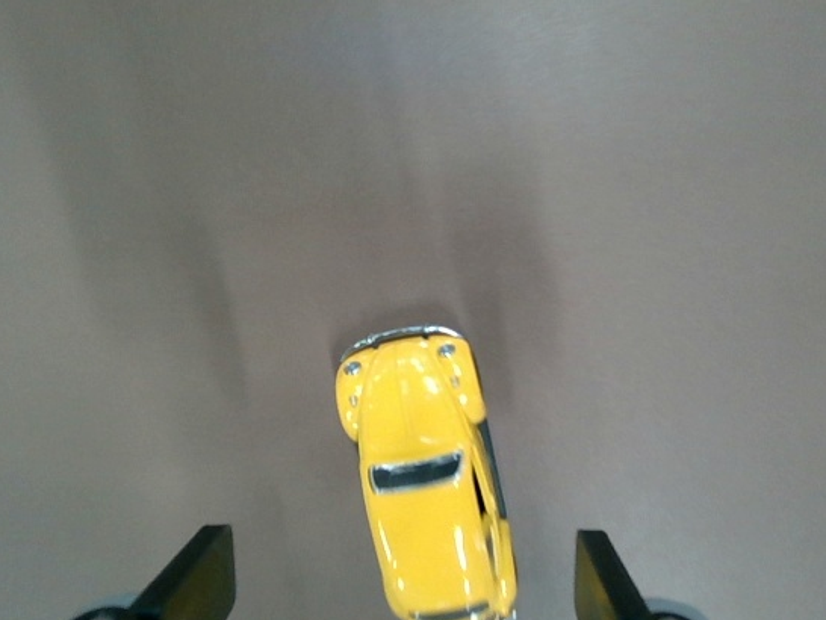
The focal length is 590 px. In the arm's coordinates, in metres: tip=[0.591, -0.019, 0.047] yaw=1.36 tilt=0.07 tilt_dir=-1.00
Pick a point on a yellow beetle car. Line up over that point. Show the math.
Yellow beetle car: pixel (425, 487)
Spot straight below the gripper: (413, 523)
Gap right in the image ≈ 0.004 m
Gap up in the image ≈ 0.011 m
Image right, in the arm's axes = (cos(yaw), sin(yaw)) = (cos(1.36), sin(1.36)) = (0.209, 0.978)
Image up, in the arm's axes = (-sin(yaw), cos(yaw)) = (-0.978, 0.209)
Move = gap right × image right + gap up × image up = 0.004 × (0.209, 0.978) + 0.011 × (-0.978, 0.209) = (-0.010, 0.006) m
Goal = tip + move = (0.591, -0.019) + (-0.010, 0.006) = (0.581, -0.013) m
Distance to move = √((-0.010)² + 0.006²) = 0.012 m
Already lined up (within 0.02 m)? 0.012 < 0.02, so yes
